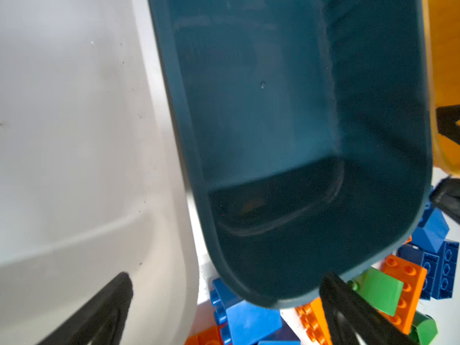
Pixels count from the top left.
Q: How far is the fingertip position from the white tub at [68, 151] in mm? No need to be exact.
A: 113 mm
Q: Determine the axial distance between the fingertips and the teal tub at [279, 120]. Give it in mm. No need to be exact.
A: 102 mm
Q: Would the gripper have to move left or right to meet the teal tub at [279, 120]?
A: right
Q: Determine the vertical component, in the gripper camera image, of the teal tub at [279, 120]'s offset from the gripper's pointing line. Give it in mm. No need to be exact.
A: 48 mm up
